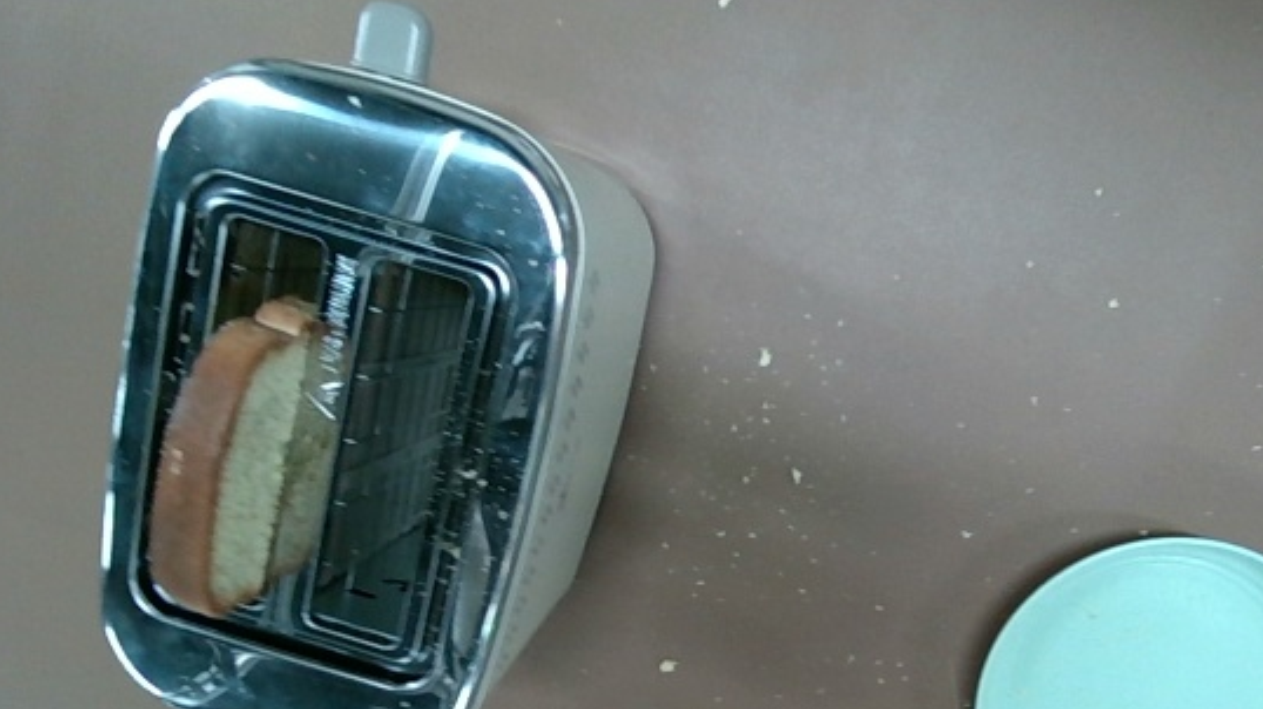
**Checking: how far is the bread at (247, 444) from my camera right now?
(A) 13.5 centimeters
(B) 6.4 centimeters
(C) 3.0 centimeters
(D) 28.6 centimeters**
(D)

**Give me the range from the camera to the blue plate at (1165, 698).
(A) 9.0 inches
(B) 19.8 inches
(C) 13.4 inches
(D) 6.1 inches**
(B)

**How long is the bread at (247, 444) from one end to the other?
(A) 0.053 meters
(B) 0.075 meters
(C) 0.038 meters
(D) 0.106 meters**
(D)

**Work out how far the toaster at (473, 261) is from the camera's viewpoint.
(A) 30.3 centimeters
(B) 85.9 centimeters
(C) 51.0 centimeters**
(A)

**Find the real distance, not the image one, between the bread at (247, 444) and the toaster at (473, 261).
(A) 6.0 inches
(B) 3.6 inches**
(B)

